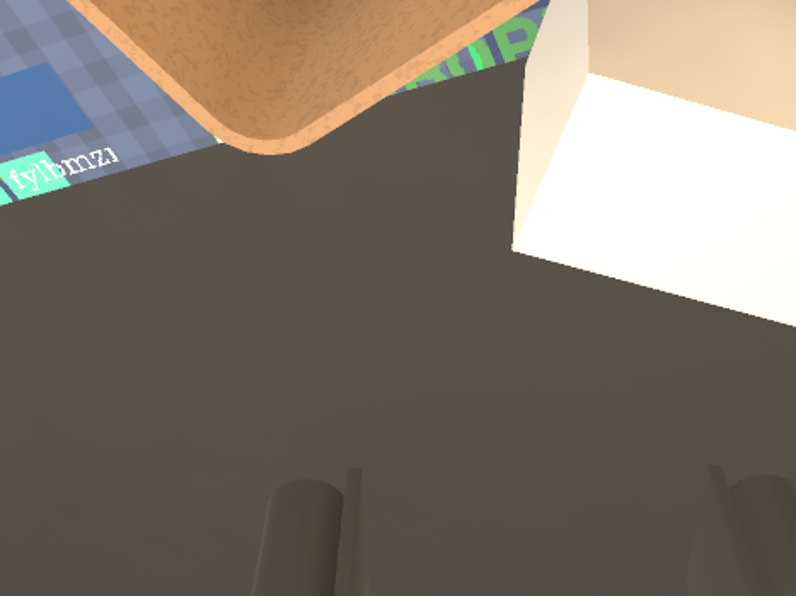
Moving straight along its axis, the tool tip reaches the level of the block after 6.2 centimeters.
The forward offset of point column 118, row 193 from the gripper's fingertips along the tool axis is 15.2 centimeters.
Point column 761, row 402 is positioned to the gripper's right.
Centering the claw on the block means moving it 3.8 centimeters right and 1.9 centimeters up.
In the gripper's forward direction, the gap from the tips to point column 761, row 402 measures 14.1 centimeters.
